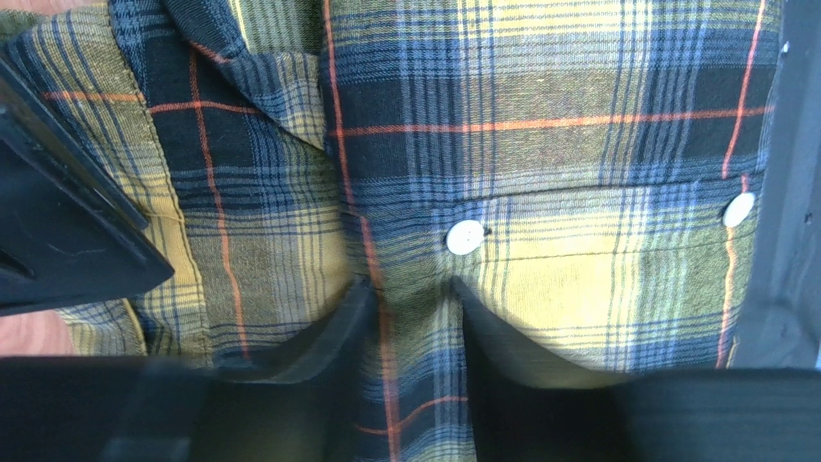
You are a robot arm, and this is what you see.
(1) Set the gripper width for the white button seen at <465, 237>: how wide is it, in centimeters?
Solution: 1.4 cm.
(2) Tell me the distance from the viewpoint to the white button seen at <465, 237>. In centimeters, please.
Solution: 14.4 cm.
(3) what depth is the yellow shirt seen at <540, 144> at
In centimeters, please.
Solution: 13.8 cm.
